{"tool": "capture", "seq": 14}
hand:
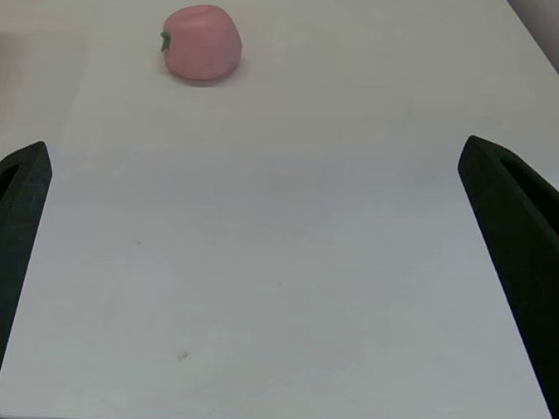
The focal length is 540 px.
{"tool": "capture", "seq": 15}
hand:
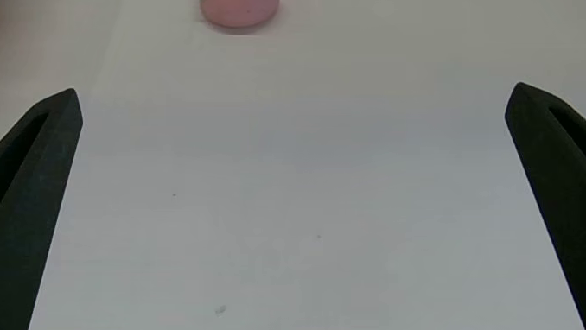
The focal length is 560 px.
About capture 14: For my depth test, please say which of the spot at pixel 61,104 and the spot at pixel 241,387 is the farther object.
The spot at pixel 61,104, I'd say.
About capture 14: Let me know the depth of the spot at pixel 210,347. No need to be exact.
10 inches from the camera.
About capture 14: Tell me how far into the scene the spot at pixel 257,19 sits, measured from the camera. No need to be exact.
Close to 19 inches.
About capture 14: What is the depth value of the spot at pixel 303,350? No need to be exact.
Depth: 11 inches.
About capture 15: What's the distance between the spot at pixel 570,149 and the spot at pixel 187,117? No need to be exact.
I get 11 inches.
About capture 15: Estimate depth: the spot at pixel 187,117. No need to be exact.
Somewhere near 14 inches.
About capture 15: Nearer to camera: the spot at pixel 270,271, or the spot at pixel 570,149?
It looks like the spot at pixel 570,149 is nearer.
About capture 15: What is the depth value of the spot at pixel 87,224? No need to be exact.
Roughly 11 inches.
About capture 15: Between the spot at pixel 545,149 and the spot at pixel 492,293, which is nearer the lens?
The nearer one is the spot at pixel 545,149.
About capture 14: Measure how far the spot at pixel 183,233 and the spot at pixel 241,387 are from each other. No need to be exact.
That's roughly 4 inches.
